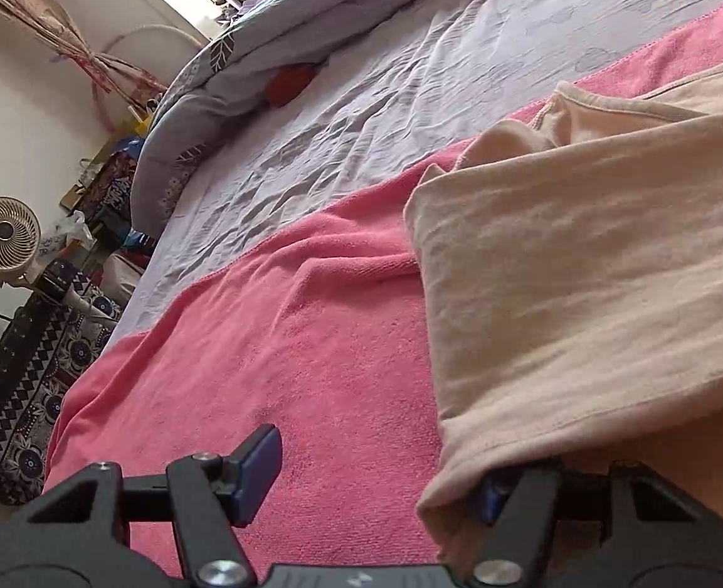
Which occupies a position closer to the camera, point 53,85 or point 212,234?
point 212,234

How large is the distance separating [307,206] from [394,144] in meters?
0.094

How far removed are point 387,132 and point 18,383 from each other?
1.326 metres

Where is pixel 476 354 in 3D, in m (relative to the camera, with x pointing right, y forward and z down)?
(0.038, 0.152, 0.020)

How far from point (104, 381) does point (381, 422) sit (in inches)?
15.75

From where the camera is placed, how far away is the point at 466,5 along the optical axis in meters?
0.519

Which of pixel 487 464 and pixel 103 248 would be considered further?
pixel 103 248

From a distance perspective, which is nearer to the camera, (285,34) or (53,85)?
(285,34)

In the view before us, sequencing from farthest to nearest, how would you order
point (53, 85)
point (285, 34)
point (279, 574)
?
point (53, 85)
point (285, 34)
point (279, 574)

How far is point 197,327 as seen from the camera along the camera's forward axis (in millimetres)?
390

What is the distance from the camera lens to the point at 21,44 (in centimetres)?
179.0

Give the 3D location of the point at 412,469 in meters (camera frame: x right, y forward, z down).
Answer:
(0.019, 0.163, 0.064)

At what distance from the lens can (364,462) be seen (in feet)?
0.585

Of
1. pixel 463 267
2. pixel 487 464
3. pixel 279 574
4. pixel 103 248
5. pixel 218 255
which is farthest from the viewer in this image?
pixel 103 248

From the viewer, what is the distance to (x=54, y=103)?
198.5cm

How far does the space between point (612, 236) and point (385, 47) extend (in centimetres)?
57.1

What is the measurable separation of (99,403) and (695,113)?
0.530 metres

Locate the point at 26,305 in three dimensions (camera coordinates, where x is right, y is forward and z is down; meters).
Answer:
(-1.078, 1.233, 0.019)

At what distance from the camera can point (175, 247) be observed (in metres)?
0.640

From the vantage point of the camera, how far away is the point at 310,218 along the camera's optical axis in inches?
13.90

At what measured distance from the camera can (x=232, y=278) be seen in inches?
15.65

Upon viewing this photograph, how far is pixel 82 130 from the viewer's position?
209.8 cm

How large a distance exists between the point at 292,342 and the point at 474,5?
1.590 ft
